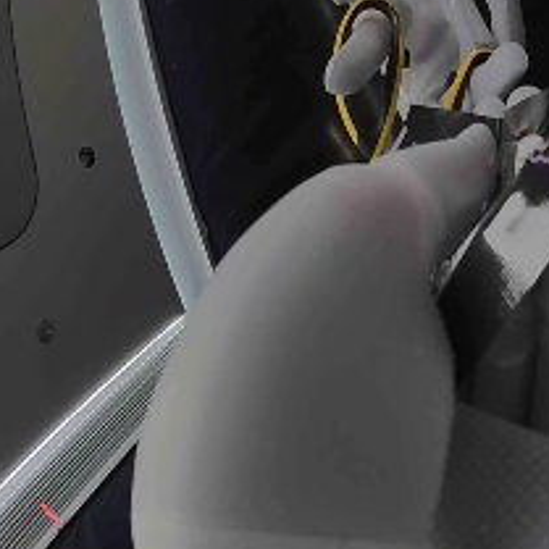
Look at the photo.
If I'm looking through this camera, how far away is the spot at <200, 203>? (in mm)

1912 millimeters

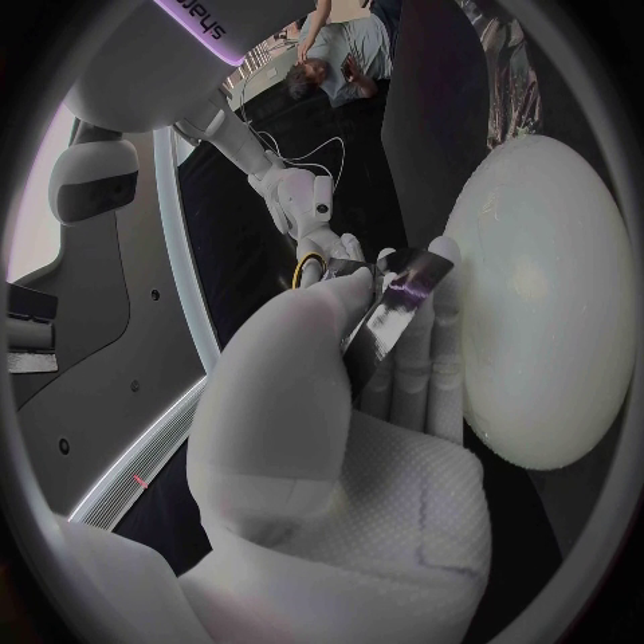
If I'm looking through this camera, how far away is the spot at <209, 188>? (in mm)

1231 millimeters

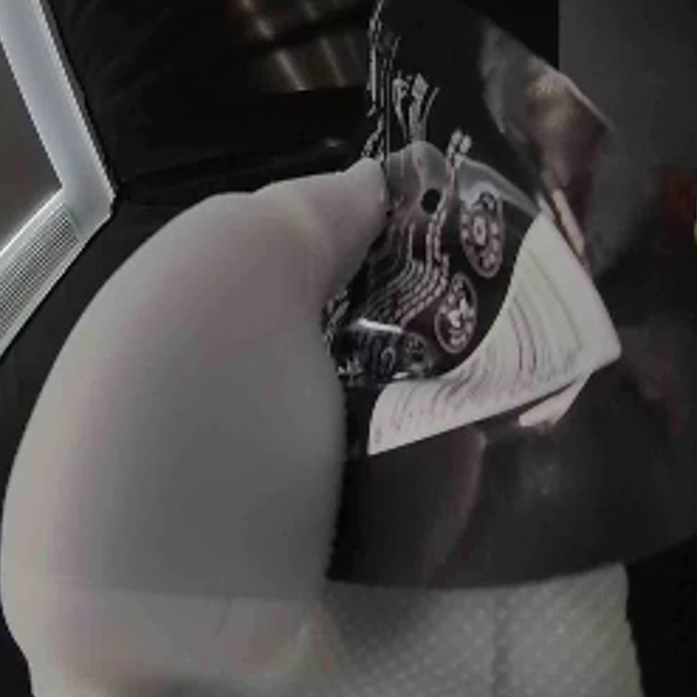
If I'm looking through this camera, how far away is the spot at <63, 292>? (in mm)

1257 millimeters

